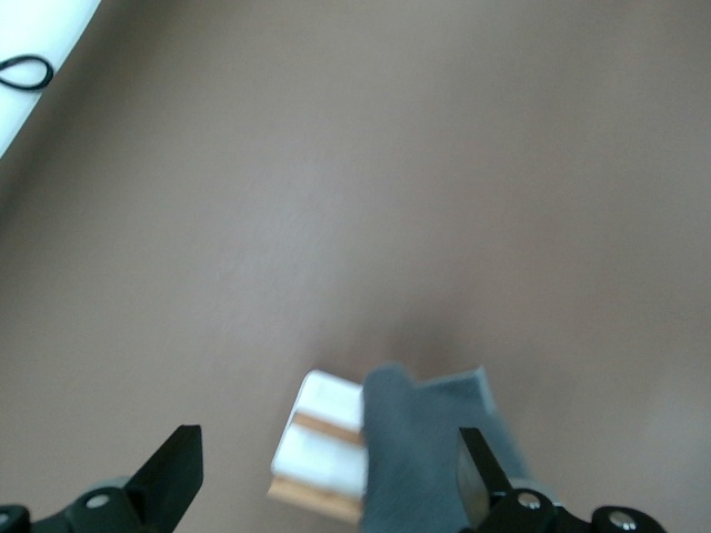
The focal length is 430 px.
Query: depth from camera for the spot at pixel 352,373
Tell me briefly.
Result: The camera is separated from the spot at pixel 352,373 by 17.3 inches.
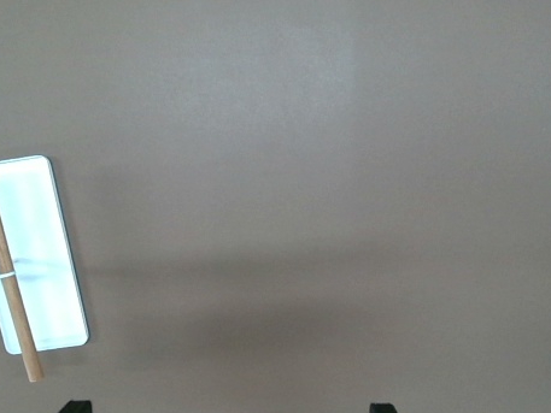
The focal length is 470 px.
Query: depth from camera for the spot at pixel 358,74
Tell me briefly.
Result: The camera is separated from the spot at pixel 358,74 by 21.3 inches.
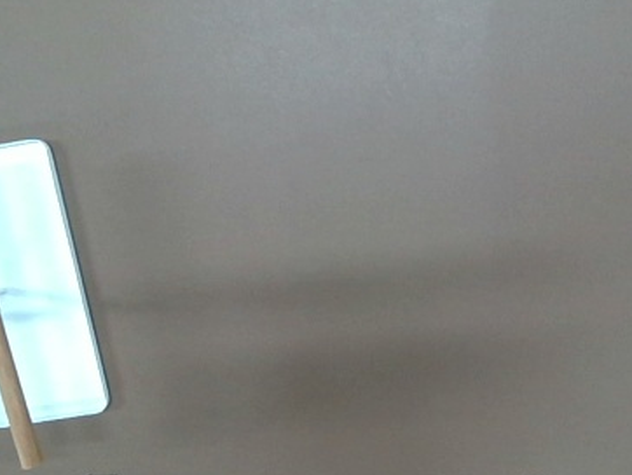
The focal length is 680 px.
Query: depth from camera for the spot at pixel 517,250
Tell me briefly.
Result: The camera is separated from the spot at pixel 517,250 by 21.8 inches.
